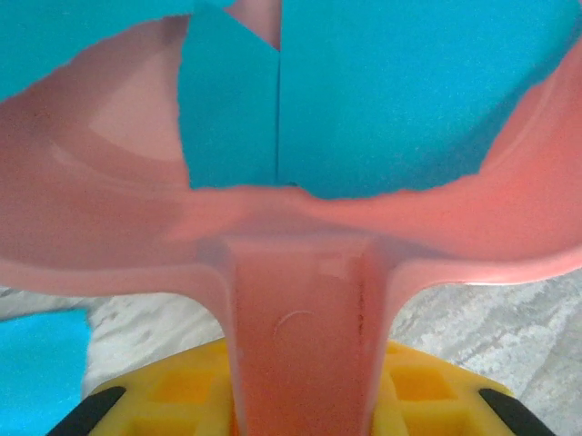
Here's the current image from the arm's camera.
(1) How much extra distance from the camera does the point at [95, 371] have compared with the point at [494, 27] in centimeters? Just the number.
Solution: 4.6
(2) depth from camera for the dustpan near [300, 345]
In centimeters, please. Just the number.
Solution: 6.2
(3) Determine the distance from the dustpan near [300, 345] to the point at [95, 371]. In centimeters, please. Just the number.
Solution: 9.2
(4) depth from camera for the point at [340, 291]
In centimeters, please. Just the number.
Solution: 6.1
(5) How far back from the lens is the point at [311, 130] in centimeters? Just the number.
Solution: 7.6
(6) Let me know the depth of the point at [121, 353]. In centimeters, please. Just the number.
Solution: 11.7
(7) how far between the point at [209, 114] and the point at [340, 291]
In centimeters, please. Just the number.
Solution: 4.6
